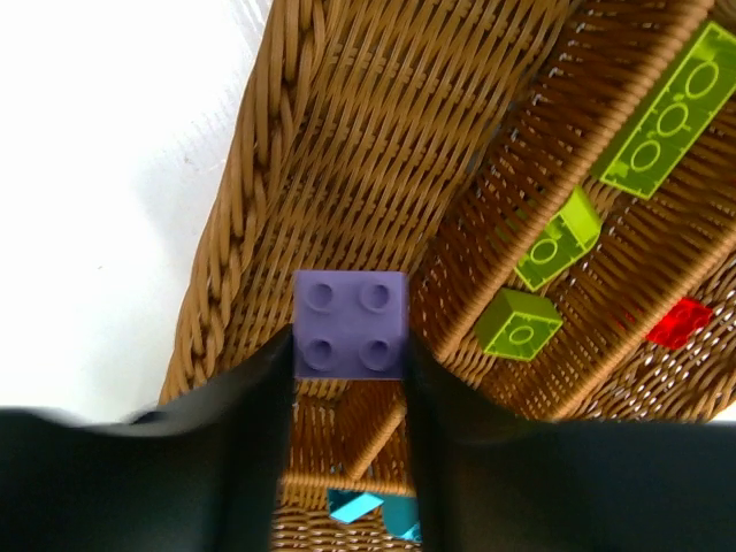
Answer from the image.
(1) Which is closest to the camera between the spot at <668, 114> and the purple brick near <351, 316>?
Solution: The purple brick near <351, 316>
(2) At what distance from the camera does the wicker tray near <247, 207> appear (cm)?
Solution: Roughly 14.2 cm
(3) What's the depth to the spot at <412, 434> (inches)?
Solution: Roughly 4.3 in
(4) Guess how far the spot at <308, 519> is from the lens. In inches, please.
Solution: Roughly 12.9 in
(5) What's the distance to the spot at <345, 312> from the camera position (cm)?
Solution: Roughly 13.5 cm
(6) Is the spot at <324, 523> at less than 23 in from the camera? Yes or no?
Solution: Yes
